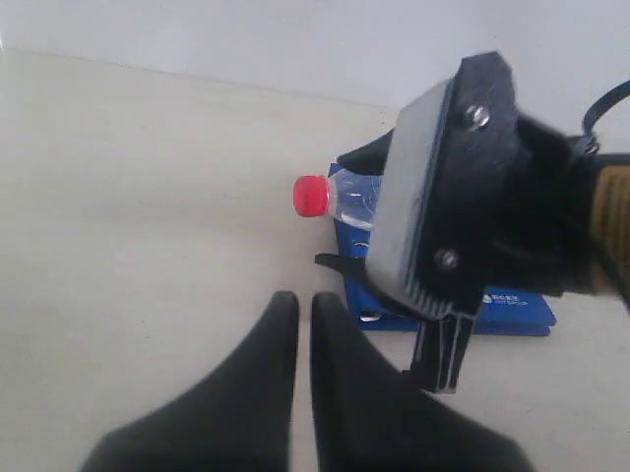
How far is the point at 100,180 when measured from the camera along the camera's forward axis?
0.452 meters

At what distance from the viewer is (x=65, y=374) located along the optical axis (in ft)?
0.951

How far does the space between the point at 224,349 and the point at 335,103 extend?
428 mm

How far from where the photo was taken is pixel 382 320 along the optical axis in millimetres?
339

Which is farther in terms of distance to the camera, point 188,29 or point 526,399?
point 188,29

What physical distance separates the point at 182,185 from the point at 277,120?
0.595 feet

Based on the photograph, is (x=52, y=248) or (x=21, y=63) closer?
(x=52, y=248)

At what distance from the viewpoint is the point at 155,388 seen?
288mm

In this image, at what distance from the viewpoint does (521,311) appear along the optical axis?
358 mm

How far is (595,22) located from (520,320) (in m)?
0.431

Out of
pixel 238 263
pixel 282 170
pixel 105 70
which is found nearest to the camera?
pixel 238 263

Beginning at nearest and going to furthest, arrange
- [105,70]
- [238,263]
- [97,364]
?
[97,364] → [238,263] → [105,70]

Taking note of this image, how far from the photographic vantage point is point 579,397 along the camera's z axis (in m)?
0.316

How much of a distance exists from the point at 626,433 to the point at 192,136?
0.460 meters

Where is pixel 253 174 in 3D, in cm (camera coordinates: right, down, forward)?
(-6.0, -4.0, 49.0)

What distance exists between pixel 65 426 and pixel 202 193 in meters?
0.233

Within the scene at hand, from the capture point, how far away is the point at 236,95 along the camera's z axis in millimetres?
638

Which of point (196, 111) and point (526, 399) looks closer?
point (526, 399)

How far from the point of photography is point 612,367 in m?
0.340

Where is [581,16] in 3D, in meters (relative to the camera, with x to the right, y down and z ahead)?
(0.320, -0.237, 0.584)

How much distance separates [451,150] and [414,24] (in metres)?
0.489

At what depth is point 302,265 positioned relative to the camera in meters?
0.388

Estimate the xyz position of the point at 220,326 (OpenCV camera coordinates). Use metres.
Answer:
(-0.063, 0.077, 0.330)
